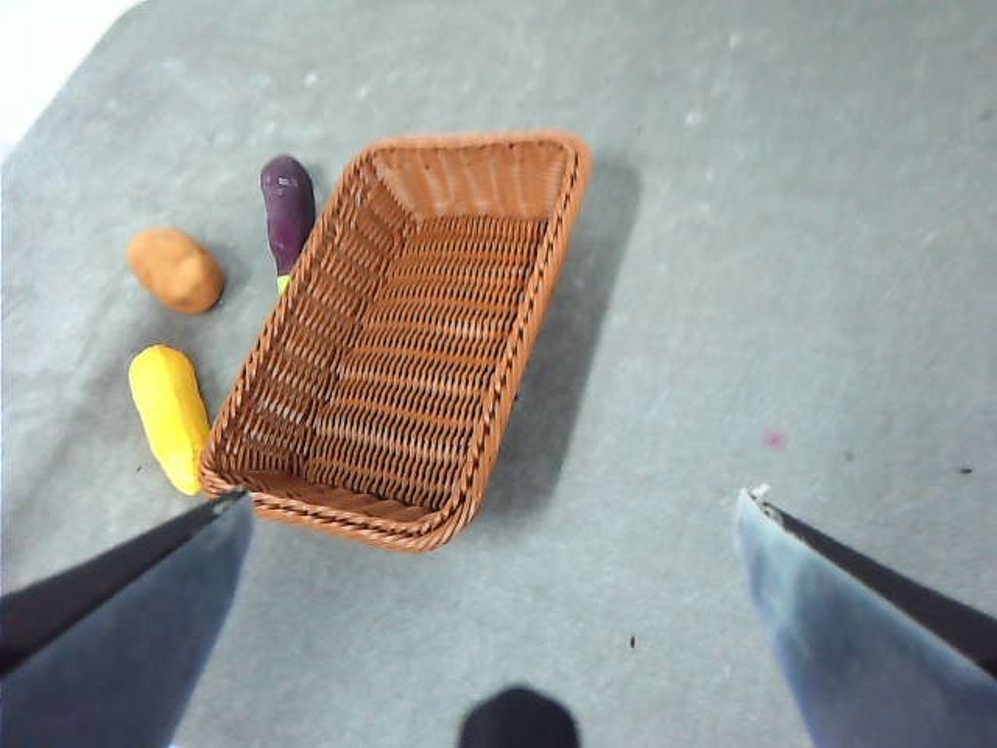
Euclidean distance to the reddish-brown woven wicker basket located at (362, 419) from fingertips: 14 inches
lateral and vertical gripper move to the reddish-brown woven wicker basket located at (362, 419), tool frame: 4 inches to the left; 5 inches down
